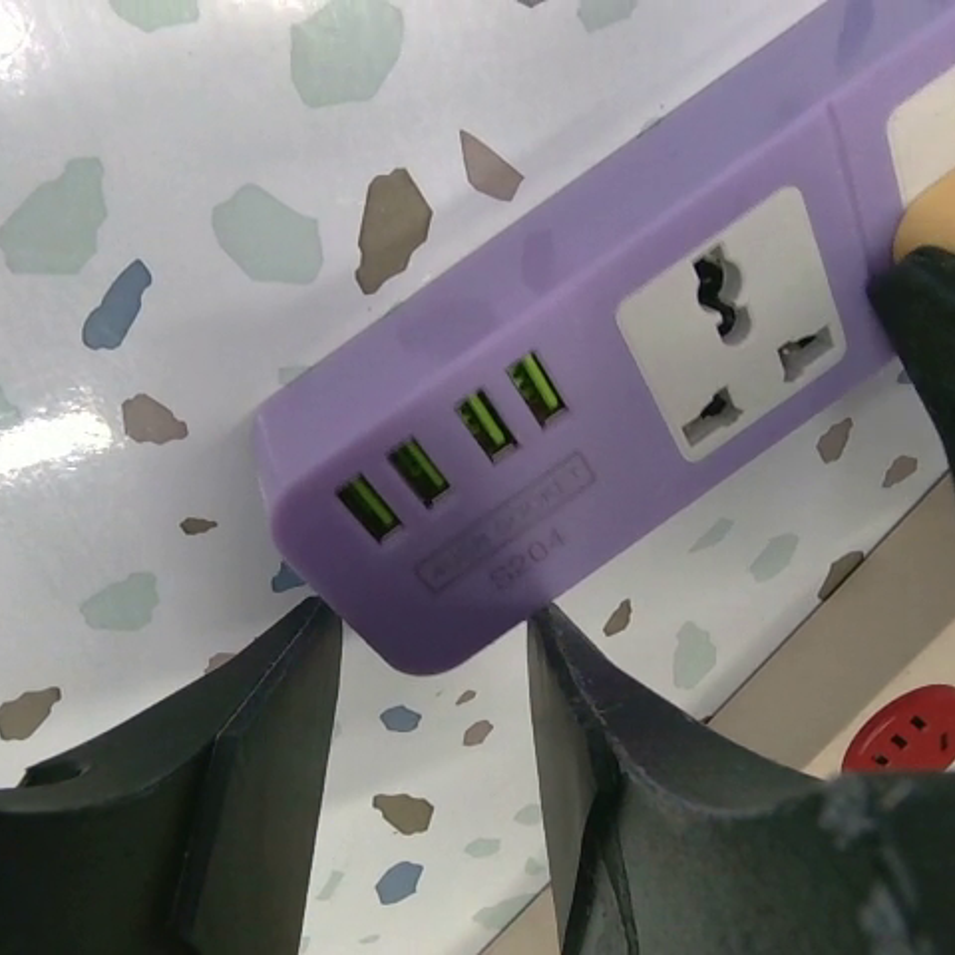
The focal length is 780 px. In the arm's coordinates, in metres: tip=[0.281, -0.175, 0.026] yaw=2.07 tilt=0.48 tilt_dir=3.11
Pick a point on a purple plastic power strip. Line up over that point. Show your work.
Purple plastic power strip: pixel (534, 518)
Spot straight below the gripper: (431, 611)
Error right in the image ≈ 0.013 m
Error up in the image ≈ 0.027 m
Image right, in the arm's axes = (cos(yaw), sin(yaw)) = (cos(2.07), sin(2.07)) = (-0.479, 0.878)
Image up, in the arm's axes = (-sin(yaw), cos(yaw)) = (-0.878, -0.479)
Move = error right · image right + error up · image up = 0.013 · (-0.479, 0.878) + 0.027 · (-0.878, -0.479) = (-0.030, -0.002) m
Target = tip + move = (0.281, -0.175) + (-0.030, -0.002) = (0.251, -0.177) m
Distance to move = √((-0.030)² + (-0.002)²) = 0.030 m
Lined up before the move (within 0.02 m)? 0.030 ≥ 0.02, so no
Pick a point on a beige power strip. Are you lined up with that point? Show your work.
Beige power strip: pixel (892, 635)
Spot straight below the gripper: (431, 611)
Error right in the image ≈ 0.111 m
Error up in the image ≈ -0.023 m
Image right, in the arm's axes = (cos(yaw), sin(yaw)) = (cos(2.07), sin(2.07)) = (-0.479, 0.878)
Image up, in the arm's axes = (-sin(yaw), cos(yaw)) = (-0.878, -0.479)
Move = error right · image right + error up · image up = 0.111 · (-0.479, 0.878) + (-0.023) · (-0.878, -0.479) = (-0.033, 0.108) m
Target = tip + move = (0.281, -0.175) + (-0.033, 0.108) = (0.248, -0.067) m
Distance to move = √((-0.033)² + 0.108²) = 0.113 m
Lined up (within 0.02 m)? 0.113 ≥ 0.02, so no
